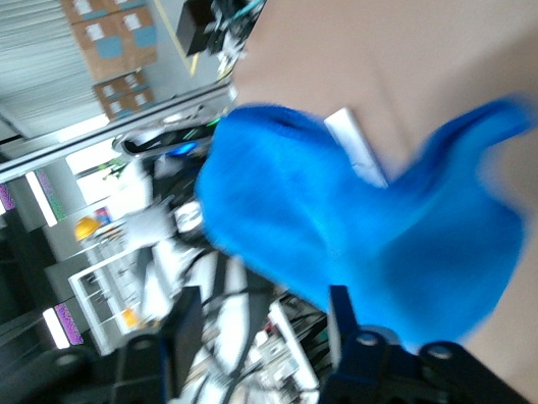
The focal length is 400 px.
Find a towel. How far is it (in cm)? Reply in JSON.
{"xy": [424, 250], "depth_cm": 23.0}
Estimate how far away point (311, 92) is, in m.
0.929
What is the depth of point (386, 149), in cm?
76.3
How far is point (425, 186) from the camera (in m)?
0.238
